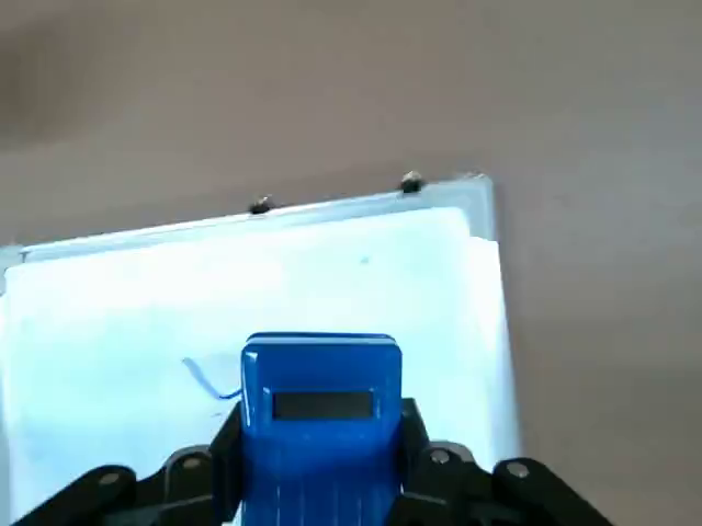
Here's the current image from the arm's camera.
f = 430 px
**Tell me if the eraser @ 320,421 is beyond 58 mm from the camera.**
Yes.

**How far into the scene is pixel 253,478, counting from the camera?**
127 mm.

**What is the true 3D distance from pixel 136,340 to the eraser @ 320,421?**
279 mm.

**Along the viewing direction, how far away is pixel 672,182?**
285 mm.

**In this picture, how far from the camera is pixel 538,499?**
89 mm.

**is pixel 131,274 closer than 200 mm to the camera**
No.

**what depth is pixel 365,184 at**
327 mm.

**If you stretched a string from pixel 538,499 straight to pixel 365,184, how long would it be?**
264 mm.

